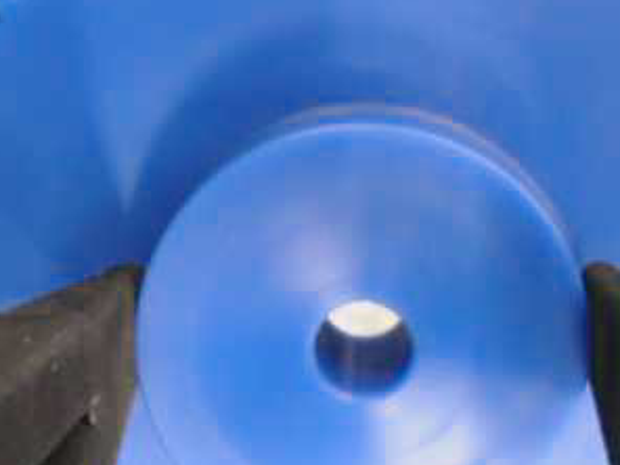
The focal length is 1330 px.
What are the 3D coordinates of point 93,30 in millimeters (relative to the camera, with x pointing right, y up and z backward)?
(-27, 25, -169)

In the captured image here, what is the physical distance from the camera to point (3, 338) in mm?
133

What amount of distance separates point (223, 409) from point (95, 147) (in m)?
0.038

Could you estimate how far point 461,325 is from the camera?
159 millimetres

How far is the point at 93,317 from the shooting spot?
14.8 centimetres

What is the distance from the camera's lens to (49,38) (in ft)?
0.557

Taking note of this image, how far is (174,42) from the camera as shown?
16.9 centimetres

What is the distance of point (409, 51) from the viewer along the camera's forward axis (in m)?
0.167

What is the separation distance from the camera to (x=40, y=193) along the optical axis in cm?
17.5

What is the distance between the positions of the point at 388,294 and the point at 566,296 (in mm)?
21

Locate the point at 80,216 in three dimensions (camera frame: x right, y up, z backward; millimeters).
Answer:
(-30, 2, -175)

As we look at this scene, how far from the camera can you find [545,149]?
169 millimetres

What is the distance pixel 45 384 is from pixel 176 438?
0.036m

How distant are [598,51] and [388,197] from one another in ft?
0.112

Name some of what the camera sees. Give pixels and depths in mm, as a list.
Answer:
- small gear [254, 49]: 168 mm
- raised round hub [461, 449]: 163 mm
